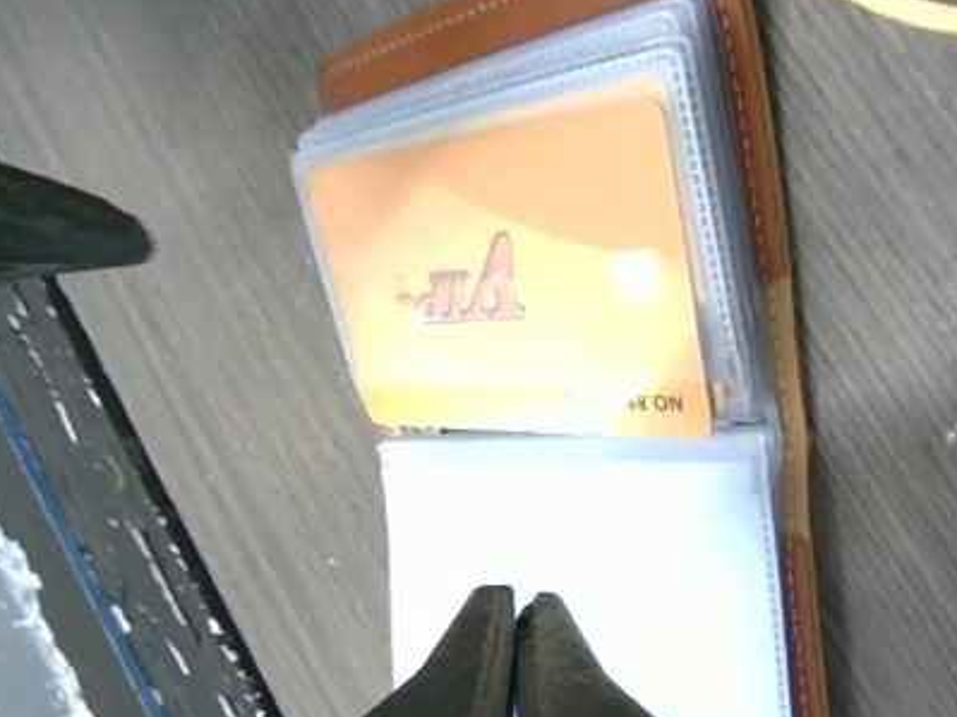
### With the gripper opened to 20 mm, will the orange card fit between the fingers?
no

### For this image, determine the depth of the orange card. Roughly is fine.
180 mm

